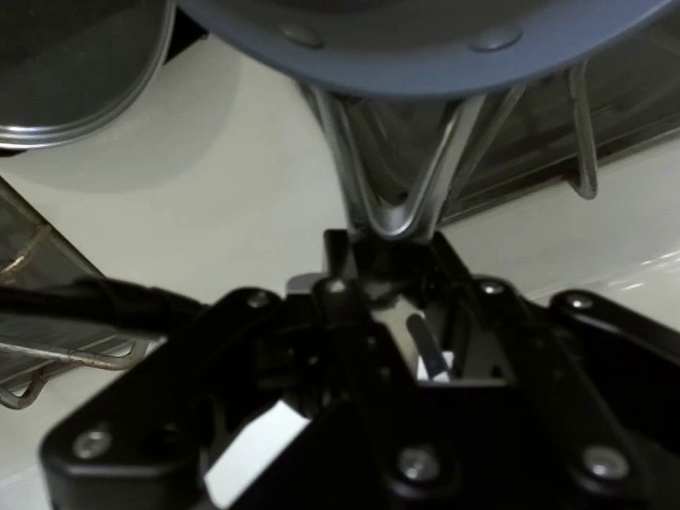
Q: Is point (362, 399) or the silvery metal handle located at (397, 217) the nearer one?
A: point (362, 399)
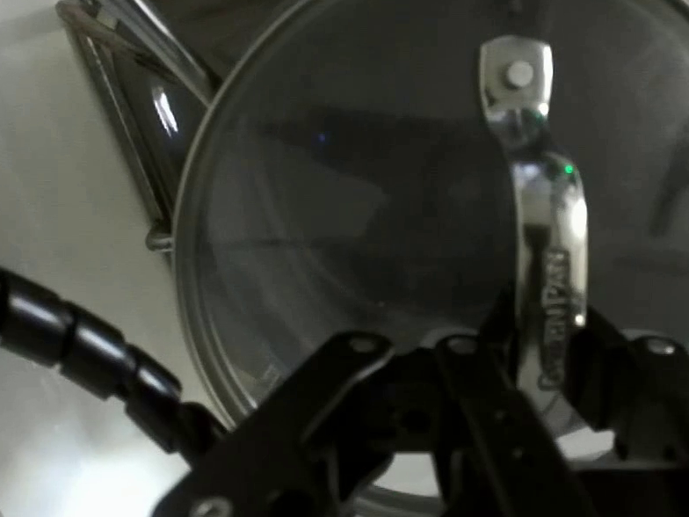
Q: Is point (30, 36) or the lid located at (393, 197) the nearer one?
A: lid located at (393, 197)
